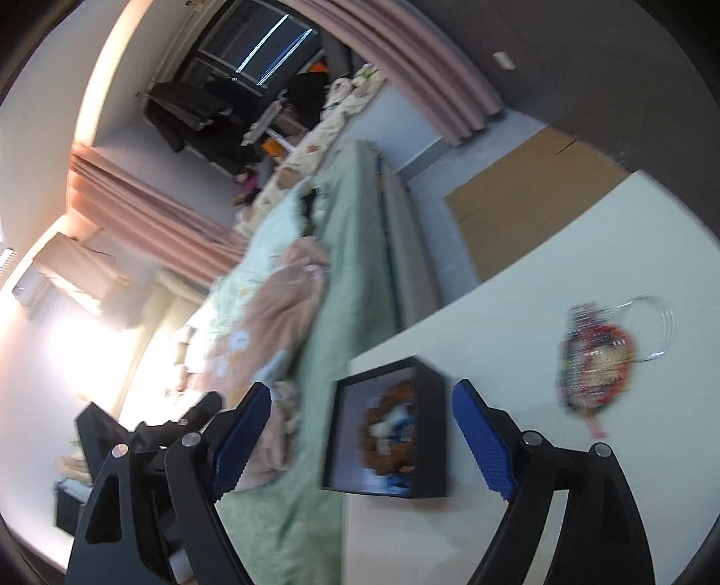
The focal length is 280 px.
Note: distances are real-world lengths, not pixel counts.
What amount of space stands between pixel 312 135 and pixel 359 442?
5.587 feet

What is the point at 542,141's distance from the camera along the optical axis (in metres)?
0.847

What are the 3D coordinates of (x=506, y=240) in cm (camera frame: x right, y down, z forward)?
(50.3, -23.0, 82.8)

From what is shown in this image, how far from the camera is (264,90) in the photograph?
183.8 cm

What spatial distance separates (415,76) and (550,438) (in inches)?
60.65

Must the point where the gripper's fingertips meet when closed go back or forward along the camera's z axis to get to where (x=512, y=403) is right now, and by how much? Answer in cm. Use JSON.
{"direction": "forward", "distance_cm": 5.8}

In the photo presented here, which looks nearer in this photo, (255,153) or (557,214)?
(557,214)

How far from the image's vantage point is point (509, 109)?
1133 mm

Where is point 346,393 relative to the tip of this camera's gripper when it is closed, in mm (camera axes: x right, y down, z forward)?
(-14, 51, 145)

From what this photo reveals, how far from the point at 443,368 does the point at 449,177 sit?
133.7cm

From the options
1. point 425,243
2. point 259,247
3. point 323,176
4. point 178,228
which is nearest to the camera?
point 259,247

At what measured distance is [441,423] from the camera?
19.4cm

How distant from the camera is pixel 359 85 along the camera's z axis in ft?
3.947

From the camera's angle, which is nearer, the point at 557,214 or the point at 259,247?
the point at 557,214

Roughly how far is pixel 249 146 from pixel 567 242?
2443 mm

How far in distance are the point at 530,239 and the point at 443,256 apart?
373 mm

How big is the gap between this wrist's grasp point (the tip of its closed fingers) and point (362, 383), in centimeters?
14.8

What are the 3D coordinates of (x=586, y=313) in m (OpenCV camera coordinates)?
(0.183, 0.004, 0.167)

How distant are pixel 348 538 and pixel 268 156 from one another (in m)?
2.513

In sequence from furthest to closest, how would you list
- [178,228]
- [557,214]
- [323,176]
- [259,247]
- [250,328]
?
[178,228] > [323,176] > [259,247] > [557,214] > [250,328]

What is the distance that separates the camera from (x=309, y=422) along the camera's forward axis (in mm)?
383

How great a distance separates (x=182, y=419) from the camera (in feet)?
0.490

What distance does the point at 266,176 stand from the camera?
6.766ft

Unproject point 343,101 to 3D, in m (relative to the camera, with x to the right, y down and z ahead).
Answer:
(-0.097, -1.259, 1.330)

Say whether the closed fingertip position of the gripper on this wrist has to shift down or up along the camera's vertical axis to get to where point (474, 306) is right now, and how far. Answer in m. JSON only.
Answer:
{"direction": "up", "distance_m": 0.039}

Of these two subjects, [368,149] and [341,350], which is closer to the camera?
[341,350]

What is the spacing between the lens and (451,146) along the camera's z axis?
4.666 ft
